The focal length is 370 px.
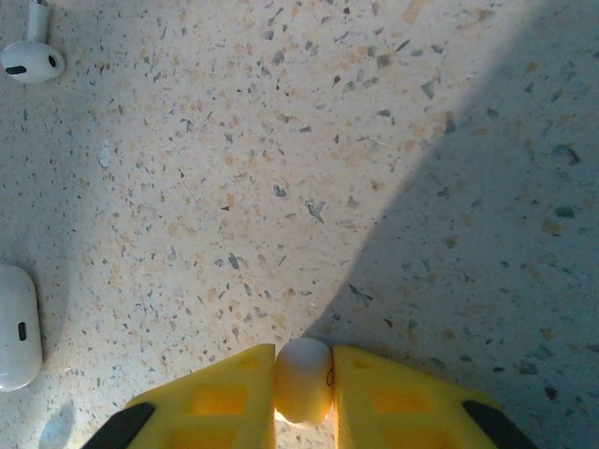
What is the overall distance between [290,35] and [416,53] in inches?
1.32

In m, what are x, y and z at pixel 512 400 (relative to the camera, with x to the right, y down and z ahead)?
(0.043, 0.035, 0.074)

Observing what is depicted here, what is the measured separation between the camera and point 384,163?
84 mm

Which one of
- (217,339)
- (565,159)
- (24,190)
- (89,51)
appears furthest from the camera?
(24,190)

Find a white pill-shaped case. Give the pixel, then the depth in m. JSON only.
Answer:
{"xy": [17, 325], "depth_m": 0.164}

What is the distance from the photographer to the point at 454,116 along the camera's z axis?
0.248 ft

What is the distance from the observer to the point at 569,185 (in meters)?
0.067

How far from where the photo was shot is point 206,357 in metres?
0.119

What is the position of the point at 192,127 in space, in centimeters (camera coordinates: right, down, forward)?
(-3.4, -3.1, 11.4)

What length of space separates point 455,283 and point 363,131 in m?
0.040

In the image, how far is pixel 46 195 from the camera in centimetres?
16.4

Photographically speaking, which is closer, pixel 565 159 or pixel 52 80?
pixel 565 159

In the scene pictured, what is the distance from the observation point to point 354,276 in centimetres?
9.0

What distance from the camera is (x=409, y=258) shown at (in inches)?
3.27

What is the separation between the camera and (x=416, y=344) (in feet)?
0.275

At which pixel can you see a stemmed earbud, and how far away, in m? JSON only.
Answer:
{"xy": [33, 58], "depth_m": 0.141}

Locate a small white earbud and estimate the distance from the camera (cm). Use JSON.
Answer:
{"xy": [303, 373], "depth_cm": 8.4}

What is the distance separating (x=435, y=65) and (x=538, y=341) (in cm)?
6.0

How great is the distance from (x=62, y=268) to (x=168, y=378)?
0.076 metres

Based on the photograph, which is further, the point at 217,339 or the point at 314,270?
the point at 217,339
